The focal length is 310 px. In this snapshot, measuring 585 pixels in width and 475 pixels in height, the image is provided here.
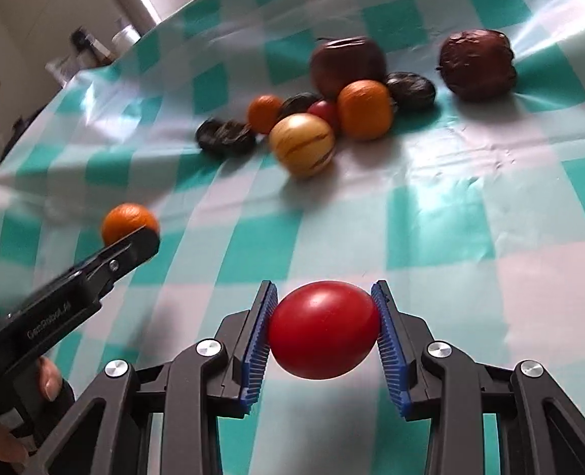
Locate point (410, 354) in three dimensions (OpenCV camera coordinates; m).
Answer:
(0.031, 0.032, 0.076)

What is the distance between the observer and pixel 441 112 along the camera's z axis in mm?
205

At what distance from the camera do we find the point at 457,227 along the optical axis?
146 mm

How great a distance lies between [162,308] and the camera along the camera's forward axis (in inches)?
8.51

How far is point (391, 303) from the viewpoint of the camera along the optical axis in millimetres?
101

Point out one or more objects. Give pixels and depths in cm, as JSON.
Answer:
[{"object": "red tomato", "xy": [322, 329], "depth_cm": 9.2}]

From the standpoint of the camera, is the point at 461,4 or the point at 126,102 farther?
the point at 126,102

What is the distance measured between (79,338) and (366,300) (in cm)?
29.9

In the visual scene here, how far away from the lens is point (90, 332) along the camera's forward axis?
0.246m

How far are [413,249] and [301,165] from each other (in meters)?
0.095

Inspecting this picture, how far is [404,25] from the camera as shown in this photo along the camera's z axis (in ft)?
0.766

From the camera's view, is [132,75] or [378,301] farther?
[132,75]

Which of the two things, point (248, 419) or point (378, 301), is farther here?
point (248, 419)

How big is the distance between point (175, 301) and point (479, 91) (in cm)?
27.1

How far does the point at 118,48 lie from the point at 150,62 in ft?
1.088

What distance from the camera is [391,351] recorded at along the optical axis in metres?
0.083

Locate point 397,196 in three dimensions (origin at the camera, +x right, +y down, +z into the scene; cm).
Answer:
(6.3, -2.4, 17.8)

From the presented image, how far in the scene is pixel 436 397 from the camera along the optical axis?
0.205ft
